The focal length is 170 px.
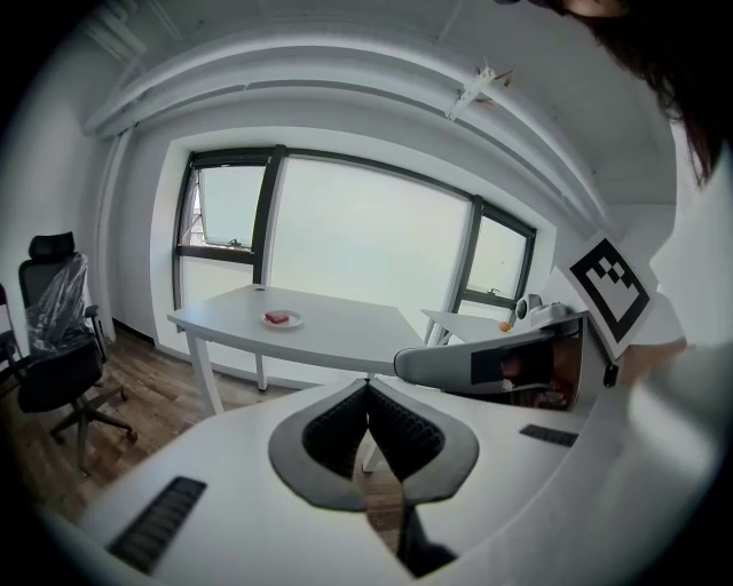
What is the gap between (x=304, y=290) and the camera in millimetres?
1331

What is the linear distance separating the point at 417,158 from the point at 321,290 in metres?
1.183

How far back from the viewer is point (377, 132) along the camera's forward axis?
0.813 meters

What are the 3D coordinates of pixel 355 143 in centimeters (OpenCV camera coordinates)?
(-7.3, -96.6, 90.9)

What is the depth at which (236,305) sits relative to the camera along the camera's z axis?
0.605 m

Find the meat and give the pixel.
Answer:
[275,317]

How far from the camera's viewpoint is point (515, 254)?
145.0 cm

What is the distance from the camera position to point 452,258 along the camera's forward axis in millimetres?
1396

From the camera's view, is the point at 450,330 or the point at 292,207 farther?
the point at 292,207

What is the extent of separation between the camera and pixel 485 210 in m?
1.265

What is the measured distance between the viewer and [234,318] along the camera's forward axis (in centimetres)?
49.0

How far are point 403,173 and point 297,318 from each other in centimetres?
126.0

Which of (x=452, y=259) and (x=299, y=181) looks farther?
(x=452, y=259)

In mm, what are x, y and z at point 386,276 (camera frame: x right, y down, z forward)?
(157, -134, 1374)

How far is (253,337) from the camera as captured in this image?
42.1 centimetres

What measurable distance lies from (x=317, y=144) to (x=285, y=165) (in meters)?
0.307

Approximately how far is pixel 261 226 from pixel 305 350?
111.5cm
